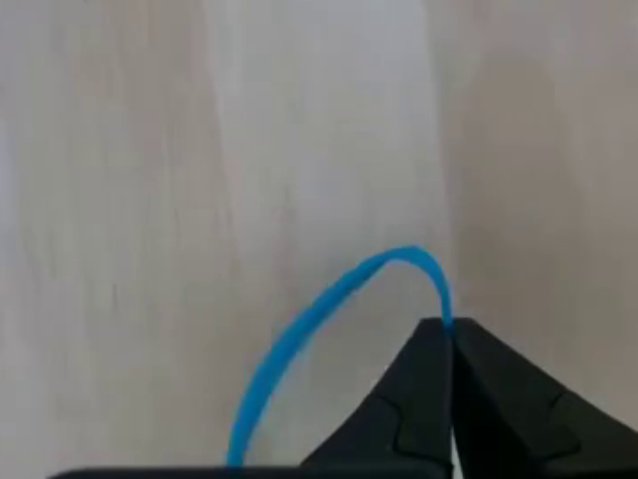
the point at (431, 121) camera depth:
12 cm
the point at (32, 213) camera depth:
14 cm
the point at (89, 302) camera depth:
13 cm
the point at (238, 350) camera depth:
13 cm
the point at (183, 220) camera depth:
13 cm
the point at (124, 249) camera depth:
13 cm
